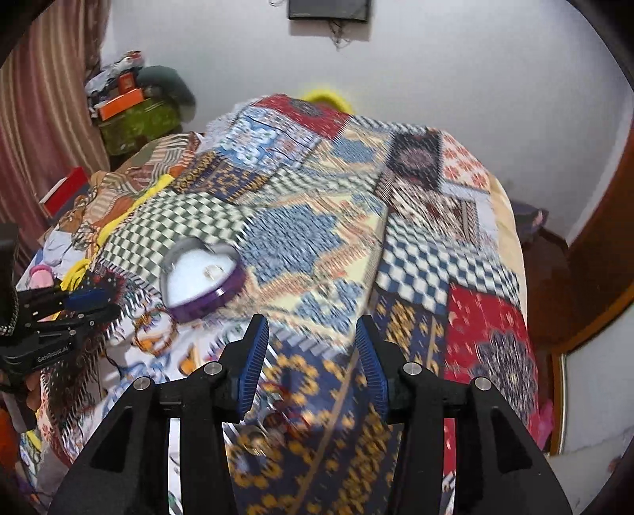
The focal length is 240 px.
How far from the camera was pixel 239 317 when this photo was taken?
0.705 ft

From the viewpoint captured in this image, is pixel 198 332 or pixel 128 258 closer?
pixel 198 332

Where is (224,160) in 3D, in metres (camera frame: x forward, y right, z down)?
(0.469, -0.180, -0.216)

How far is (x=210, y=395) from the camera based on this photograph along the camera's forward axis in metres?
0.06

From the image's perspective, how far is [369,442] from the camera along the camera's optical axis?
0.14 m

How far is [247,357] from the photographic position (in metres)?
0.09

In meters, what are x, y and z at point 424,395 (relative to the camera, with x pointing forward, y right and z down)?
(0.060, 0.035, 0.041)

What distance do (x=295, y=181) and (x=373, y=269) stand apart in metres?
0.29

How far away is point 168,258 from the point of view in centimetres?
26.2

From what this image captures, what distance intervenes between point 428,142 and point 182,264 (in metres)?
0.66

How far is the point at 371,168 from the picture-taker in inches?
18.96

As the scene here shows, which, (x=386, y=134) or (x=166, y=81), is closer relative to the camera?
(x=386, y=134)

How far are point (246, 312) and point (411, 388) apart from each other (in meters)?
0.18

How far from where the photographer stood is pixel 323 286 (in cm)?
22.6

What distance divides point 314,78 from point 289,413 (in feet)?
4.71

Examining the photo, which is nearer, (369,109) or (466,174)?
(466,174)

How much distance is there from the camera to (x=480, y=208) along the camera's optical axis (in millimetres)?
437
